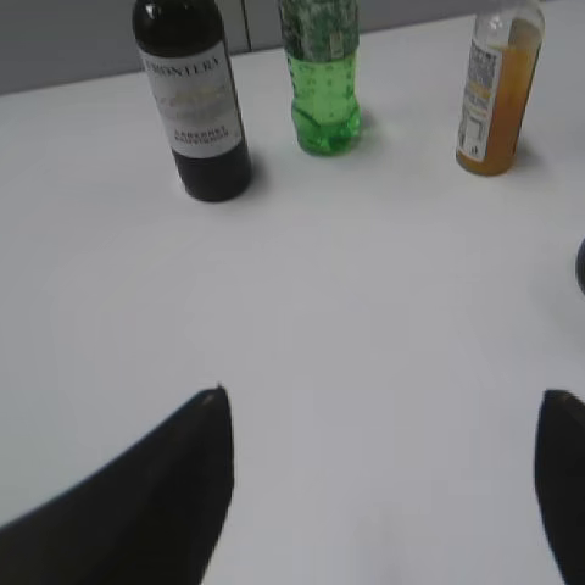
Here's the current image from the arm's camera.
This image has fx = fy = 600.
offset fingertips→the green bottle, gripper frame, all three axes -> left: 5.0 centimeters, up: 8.8 centimeters and forward: 43.7 centimeters
